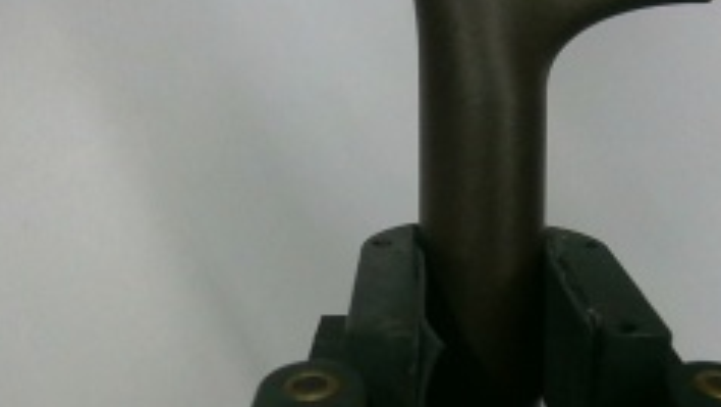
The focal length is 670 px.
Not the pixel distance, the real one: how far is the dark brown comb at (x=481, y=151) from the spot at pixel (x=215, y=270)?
About 13.9 cm.
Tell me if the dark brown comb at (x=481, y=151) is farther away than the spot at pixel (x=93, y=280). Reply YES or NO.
NO.
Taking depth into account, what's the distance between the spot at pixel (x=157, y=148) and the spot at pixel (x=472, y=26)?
About 15.7 cm.
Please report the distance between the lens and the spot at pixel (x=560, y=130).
About 22.6 cm.
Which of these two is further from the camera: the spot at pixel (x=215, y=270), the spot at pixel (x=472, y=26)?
The spot at pixel (x=215, y=270).
